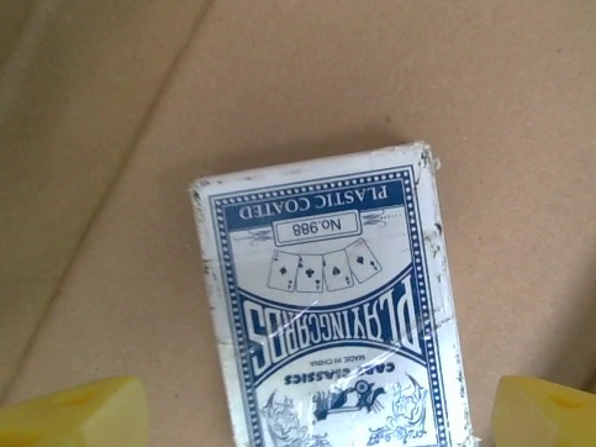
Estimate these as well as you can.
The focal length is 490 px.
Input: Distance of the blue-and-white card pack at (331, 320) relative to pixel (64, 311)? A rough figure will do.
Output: 9 centimetres
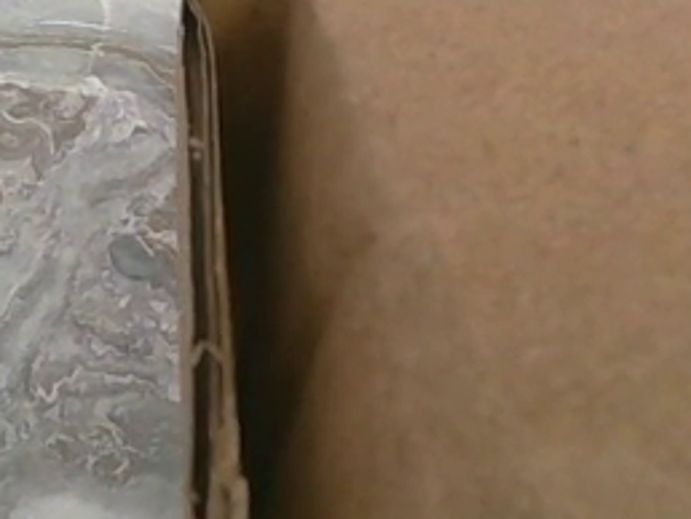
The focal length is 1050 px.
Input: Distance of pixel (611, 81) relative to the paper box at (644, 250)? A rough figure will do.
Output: 2 centimetres
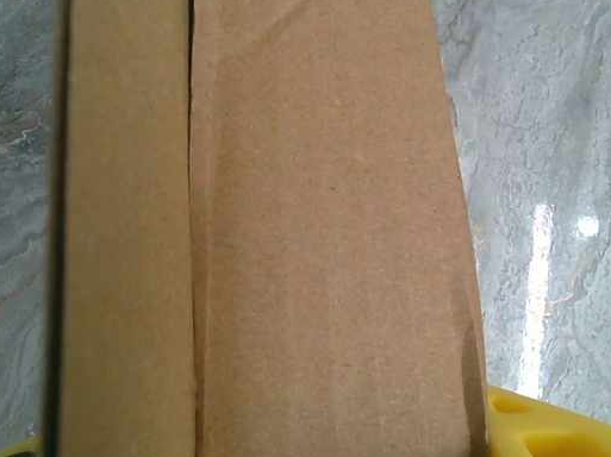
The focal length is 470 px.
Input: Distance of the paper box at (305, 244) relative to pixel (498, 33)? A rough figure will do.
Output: 29 centimetres
